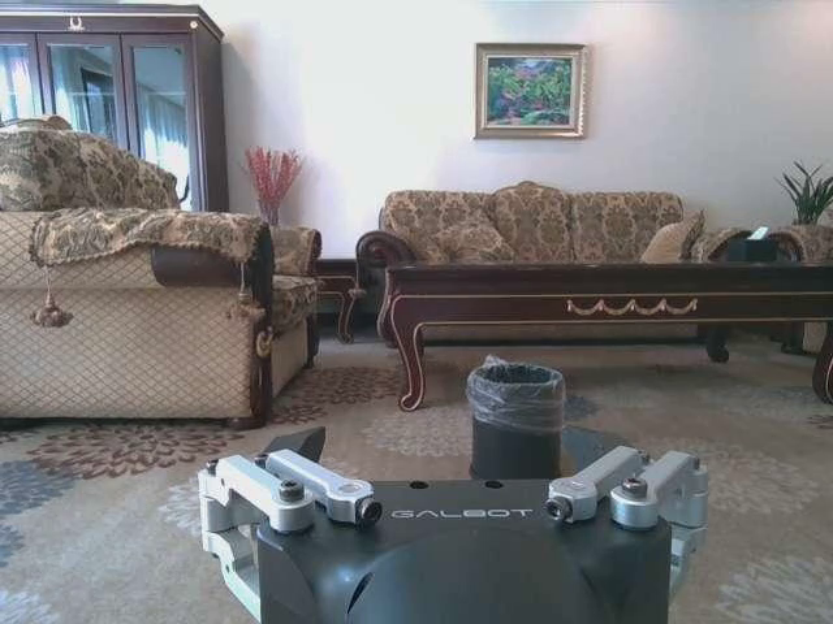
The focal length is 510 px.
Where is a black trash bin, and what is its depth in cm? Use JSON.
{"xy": [516, 399], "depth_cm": 114.7}
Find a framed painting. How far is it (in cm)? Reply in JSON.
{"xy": [530, 90], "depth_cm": 363.4}
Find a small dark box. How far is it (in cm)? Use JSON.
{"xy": [745, 250], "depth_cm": 191.4}
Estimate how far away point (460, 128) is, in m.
3.673
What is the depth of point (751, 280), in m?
1.747
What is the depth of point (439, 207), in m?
3.443
